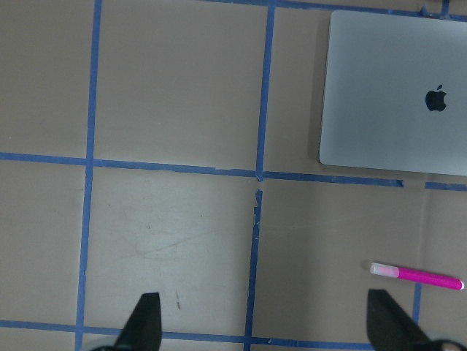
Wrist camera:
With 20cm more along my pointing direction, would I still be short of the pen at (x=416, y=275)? Yes
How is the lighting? Fairly dim but even
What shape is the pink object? It is long, thin and roughly cylindrical.
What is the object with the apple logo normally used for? It is a laptop, used for computing tasks such as writing and browsing.
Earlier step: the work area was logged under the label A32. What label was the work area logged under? A32
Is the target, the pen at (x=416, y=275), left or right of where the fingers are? Right
